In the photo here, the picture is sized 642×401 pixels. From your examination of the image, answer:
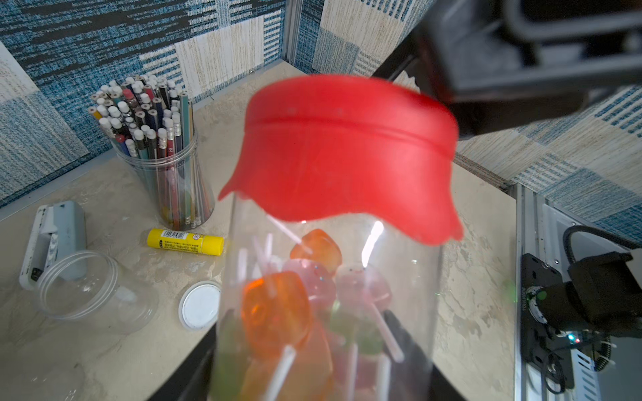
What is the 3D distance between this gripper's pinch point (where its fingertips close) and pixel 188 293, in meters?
0.267

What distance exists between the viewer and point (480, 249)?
437mm

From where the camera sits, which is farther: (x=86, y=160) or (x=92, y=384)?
(x=86, y=160)

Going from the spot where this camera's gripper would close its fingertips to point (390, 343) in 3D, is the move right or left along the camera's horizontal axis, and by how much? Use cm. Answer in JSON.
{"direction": "right", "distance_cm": 2.1}

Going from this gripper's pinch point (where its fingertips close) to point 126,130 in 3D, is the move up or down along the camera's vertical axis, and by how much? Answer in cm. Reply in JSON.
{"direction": "up", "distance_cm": 10.6}

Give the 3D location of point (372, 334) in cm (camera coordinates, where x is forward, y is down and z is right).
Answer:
(5.8, 3.4, 1.6)

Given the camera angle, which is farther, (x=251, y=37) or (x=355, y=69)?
(x=355, y=69)

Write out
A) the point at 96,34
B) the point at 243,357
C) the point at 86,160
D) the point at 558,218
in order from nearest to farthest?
1. the point at 243,357
2. the point at 96,34
3. the point at 86,160
4. the point at 558,218

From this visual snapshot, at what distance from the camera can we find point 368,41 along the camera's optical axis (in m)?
0.562

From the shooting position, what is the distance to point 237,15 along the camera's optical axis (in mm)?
505

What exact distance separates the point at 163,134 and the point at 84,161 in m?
0.316

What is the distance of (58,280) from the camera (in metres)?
0.184

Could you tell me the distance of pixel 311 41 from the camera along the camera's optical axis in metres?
0.644

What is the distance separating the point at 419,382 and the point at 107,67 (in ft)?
1.692

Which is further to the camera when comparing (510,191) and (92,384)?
(510,191)

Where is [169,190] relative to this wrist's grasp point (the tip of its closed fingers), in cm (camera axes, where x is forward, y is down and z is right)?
(16.9, -5.4, -16.6)

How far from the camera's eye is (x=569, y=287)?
33.3cm

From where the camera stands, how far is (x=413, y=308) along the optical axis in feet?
0.204

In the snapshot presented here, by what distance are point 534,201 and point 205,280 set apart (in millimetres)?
731

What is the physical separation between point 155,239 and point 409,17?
2.049 ft

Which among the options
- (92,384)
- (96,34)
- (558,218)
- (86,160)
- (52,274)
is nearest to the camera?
(52,274)

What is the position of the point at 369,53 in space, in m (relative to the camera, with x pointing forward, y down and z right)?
(0.578, -0.339, 0.151)

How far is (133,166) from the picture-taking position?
0.229 m

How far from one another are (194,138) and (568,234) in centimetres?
71.9

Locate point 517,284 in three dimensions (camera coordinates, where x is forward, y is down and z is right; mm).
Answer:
(411, 155, 379)

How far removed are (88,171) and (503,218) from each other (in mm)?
794

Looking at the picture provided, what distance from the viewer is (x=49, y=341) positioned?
0.246m
